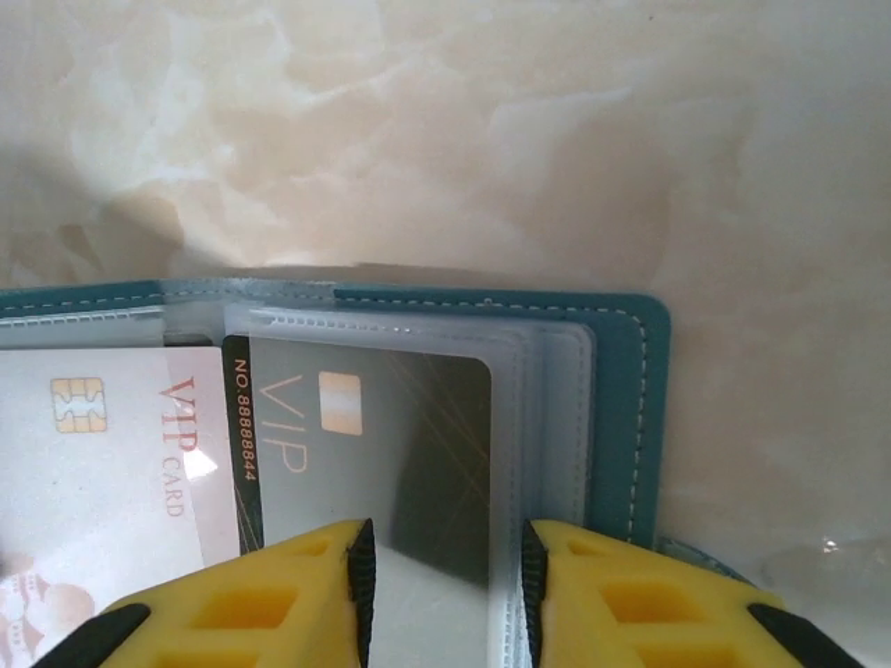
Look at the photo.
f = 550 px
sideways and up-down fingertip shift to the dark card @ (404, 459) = 0.8 cm left, then 1.4 cm up
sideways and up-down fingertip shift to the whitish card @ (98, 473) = 7.0 cm left, then 0.1 cm up
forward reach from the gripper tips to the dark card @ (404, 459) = 0.6 cm
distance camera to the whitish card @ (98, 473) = 10.9 cm
